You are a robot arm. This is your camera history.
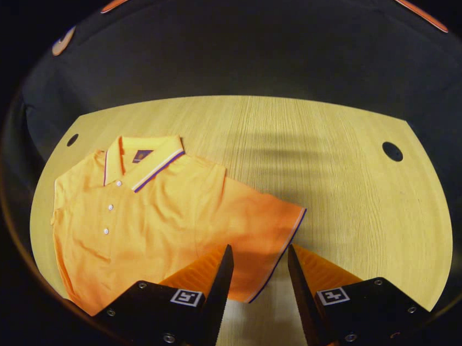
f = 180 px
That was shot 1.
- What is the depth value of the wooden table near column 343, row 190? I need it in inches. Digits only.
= 7.7
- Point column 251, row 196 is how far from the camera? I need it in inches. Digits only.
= 8.3
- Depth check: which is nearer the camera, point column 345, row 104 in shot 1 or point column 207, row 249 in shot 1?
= point column 207, row 249 in shot 1
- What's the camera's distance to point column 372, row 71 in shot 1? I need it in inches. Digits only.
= 7.5
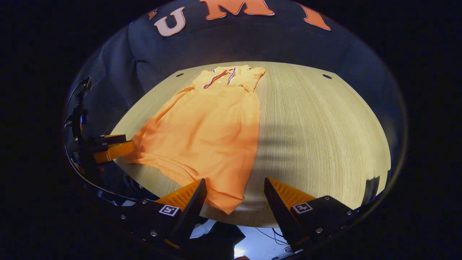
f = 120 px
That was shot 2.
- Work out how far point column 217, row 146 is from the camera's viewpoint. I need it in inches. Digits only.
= 7.7
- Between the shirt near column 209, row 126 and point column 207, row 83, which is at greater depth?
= point column 207, row 83
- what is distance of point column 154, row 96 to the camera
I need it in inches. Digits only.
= 17.1
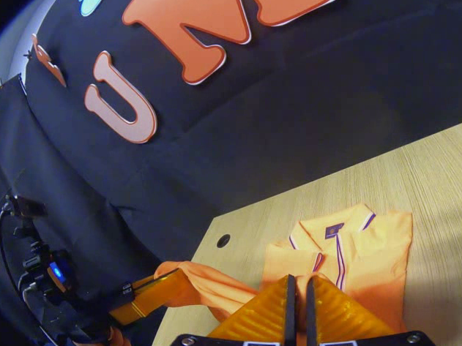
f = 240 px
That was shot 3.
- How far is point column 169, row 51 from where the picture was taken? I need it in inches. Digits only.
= 16.4
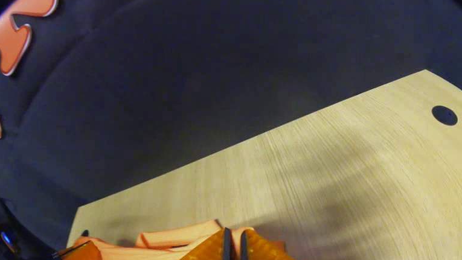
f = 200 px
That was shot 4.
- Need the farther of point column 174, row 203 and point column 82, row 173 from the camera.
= point column 82, row 173
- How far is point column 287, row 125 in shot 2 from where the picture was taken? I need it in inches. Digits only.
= 8.1
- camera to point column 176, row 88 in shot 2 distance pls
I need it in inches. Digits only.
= 16.7
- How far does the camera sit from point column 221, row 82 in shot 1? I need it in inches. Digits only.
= 12.5
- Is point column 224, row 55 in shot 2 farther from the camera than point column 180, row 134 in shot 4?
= yes
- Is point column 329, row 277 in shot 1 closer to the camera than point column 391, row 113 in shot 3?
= yes
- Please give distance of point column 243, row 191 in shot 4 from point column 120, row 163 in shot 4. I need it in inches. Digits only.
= 10.0
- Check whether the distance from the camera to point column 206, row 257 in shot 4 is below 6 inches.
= yes
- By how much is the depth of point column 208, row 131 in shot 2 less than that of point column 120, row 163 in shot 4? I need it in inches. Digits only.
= 4.5
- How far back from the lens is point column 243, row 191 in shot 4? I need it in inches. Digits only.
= 9.8
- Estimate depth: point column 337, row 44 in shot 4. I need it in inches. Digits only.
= 8.5
